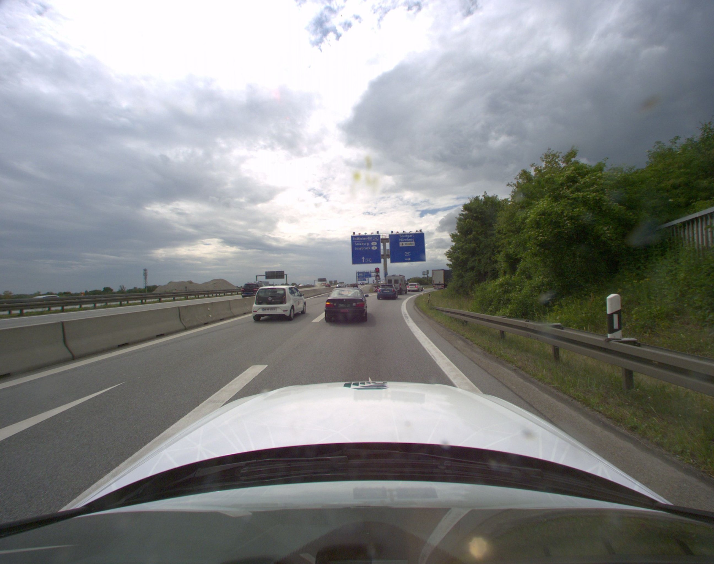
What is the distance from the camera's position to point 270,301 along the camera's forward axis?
32.6 feet

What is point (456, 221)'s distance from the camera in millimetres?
24191

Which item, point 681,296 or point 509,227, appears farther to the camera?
point 509,227

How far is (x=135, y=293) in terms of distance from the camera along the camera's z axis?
25046 millimetres

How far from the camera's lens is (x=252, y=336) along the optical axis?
804 cm

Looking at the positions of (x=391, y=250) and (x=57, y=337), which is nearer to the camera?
(x=57, y=337)

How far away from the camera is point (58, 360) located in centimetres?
538

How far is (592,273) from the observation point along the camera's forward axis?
10.1 metres

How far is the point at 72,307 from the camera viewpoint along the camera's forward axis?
19.8 metres

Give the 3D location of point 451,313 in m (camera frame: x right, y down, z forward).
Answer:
(3.40, 1.26, 10.22)

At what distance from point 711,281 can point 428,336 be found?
210 inches

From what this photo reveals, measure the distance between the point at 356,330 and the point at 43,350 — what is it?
720cm

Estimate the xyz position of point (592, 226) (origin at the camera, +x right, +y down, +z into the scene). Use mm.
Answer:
(7516, -1737, 8696)

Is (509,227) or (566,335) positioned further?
(509,227)

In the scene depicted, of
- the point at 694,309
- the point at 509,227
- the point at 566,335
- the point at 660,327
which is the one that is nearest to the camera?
the point at 566,335

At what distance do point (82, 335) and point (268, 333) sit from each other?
412cm

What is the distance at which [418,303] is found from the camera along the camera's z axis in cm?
1828

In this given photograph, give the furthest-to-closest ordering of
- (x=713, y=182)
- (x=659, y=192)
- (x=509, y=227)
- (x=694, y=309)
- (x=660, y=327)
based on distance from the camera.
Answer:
(x=509, y=227) → (x=659, y=192) → (x=713, y=182) → (x=660, y=327) → (x=694, y=309)

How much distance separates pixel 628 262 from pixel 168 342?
47.9ft

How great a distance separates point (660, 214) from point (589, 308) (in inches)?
179

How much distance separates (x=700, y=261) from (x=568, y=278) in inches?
202

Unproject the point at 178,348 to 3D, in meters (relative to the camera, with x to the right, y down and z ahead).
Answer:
(-4.49, 1.64, 6.56)

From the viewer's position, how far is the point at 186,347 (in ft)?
21.6
